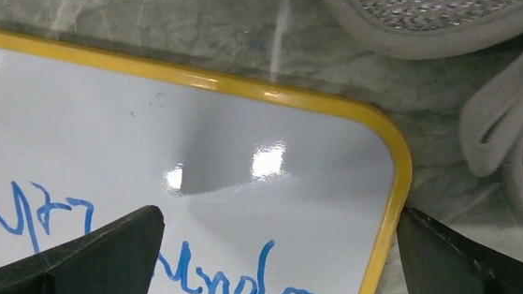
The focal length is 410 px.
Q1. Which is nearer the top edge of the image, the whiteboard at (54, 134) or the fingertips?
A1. The whiteboard at (54, 134).

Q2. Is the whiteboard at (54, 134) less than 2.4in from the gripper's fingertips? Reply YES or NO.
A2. NO.

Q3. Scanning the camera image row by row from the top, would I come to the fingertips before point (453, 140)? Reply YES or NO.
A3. NO.

